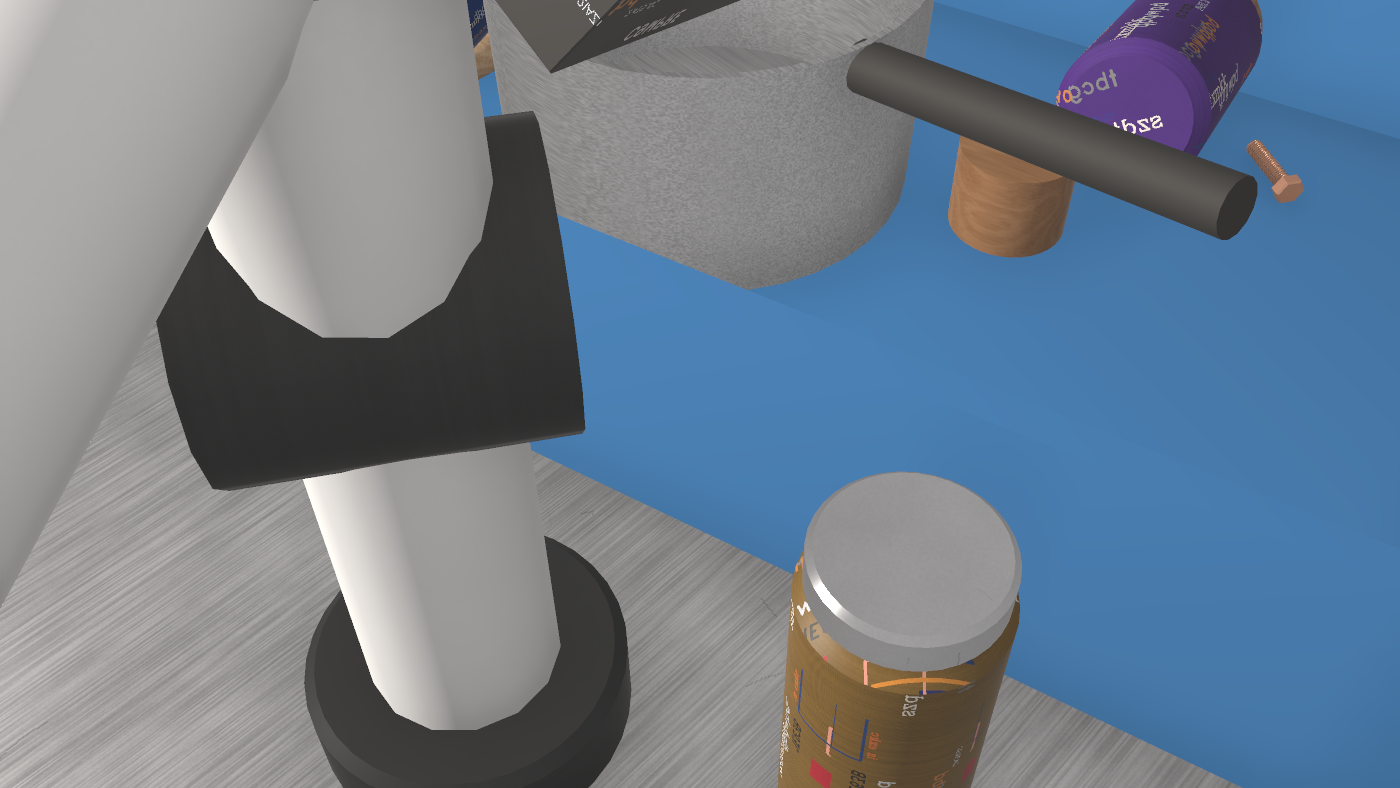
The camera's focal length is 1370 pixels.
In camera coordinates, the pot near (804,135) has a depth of 55.7 cm.
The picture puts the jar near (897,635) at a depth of 33.6 cm.
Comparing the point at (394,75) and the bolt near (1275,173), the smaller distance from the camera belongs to the point at (394,75).
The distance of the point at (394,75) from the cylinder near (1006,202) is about 40.9 cm.
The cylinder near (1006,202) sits 60.5 cm from the camera.
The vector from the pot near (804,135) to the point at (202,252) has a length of 31.1 cm.
